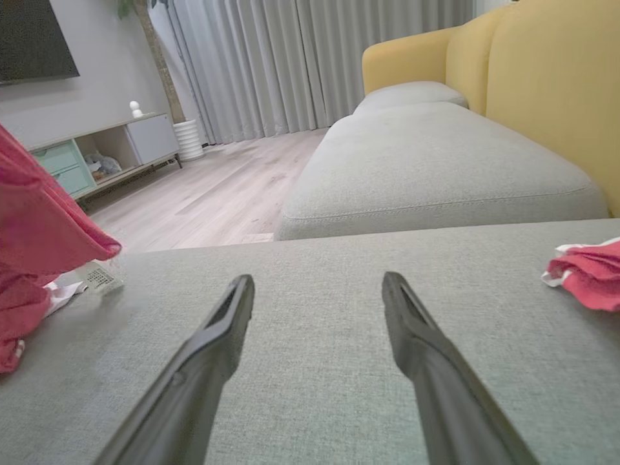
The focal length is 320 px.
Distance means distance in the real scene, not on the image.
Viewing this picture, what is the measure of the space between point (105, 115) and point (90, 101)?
141 millimetres

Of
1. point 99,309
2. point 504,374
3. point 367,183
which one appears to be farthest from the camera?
point 367,183

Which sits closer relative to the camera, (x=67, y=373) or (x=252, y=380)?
(x=252, y=380)

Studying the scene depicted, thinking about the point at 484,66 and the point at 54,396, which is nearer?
the point at 54,396

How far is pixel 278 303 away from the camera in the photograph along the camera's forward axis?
26.4 cm

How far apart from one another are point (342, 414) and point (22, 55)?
111.61 inches

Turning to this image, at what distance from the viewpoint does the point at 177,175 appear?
2.742 m

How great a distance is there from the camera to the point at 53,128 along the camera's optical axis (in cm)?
222.4

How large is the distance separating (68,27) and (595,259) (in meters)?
3.311

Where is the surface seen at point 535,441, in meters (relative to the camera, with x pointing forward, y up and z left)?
(0.134, -0.096, -0.104)

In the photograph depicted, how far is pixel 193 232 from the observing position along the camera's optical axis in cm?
150.1

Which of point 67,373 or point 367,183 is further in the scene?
point 367,183

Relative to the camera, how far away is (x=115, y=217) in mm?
1968

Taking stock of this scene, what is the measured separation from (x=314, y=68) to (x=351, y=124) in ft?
8.452

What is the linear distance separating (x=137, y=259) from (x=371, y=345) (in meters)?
0.362

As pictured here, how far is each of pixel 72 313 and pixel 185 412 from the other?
0.340 m

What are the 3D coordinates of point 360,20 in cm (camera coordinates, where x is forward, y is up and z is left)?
(310.7, 198.5, -46.9)

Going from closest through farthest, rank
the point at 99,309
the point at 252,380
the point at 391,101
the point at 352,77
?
the point at 252,380 → the point at 99,309 → the point at 391,101 → the point at 352,77

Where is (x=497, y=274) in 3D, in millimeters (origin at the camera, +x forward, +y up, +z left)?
(251, -34, -151)

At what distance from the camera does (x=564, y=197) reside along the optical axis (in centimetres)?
47.7

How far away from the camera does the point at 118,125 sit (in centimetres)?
238.2

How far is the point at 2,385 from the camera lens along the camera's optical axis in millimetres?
237

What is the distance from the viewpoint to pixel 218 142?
396.8 centimetres
